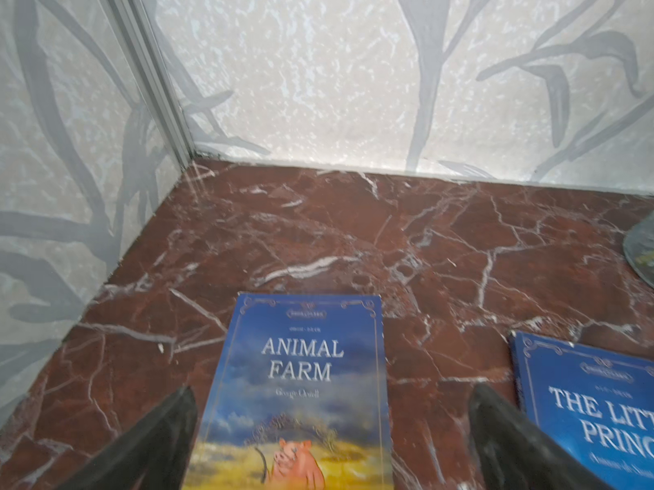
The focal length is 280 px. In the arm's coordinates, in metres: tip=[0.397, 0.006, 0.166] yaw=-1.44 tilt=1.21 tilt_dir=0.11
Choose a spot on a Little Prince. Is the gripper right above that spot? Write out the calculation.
Little Prince: pixel (619, 424)
Spot straight below the gripper: (324, 457)
Gap right in the picture ≈ 0.236 m
Gap up in the picture ≈ 0.020 m
Picture right, in the arm's axes = (cos(yaw), sin(yaw)) = (cos(-1.44), sin(-1.44)) = (0.130, -0.991)
Picture up, in the arm's axes = (-sin(yaw), cos(yaw)) = (0.991, 0.130)
Move = gap right × picture right + gap up × picture up = 0.236 × (0.130, -0.991) + 0.020 × (0.991, 0.130) = (0.051, -0.231) m
Target = tip + move = (0.397, 0.006) + (0.051, -0.231) = (0.448, -0.225) m
Length of the move = √(0.051² + (-0.231)²) = 0.237 m
Lined up (within 0.02 m)? 0.237 ≥ 0.02, so no
